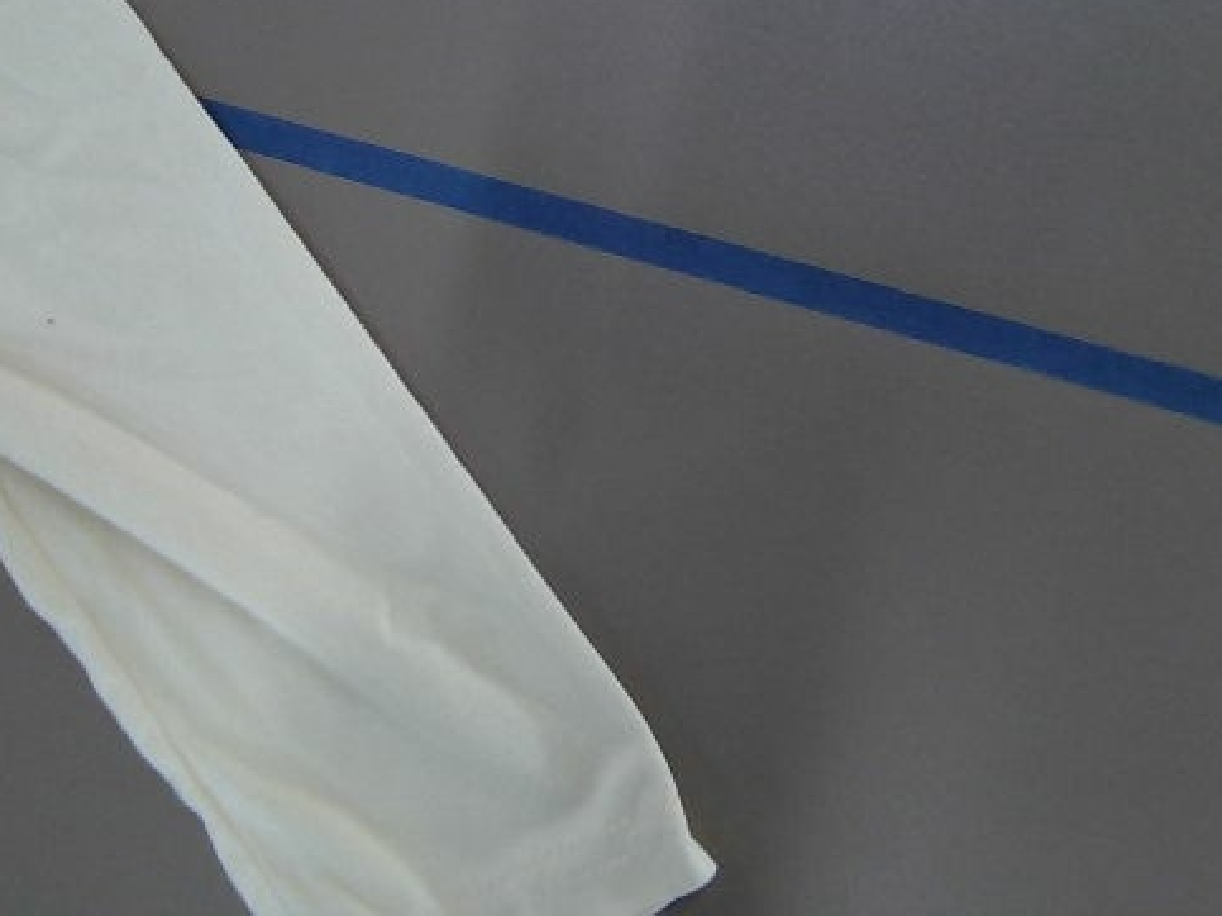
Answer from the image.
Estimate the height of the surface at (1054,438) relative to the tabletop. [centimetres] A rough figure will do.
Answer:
It's 0 centimetres up.
